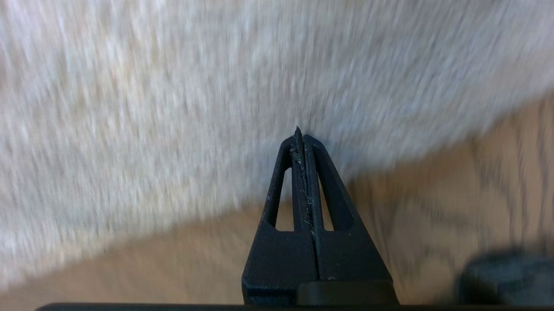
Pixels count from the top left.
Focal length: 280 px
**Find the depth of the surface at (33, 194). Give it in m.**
0.147 m

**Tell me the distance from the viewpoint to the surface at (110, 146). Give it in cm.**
13.3 cm

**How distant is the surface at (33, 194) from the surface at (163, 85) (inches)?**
3.9 in

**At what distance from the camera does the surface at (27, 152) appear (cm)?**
13.1 cm

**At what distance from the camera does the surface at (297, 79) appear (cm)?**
11.9 cm

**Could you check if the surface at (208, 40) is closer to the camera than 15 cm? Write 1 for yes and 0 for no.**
1

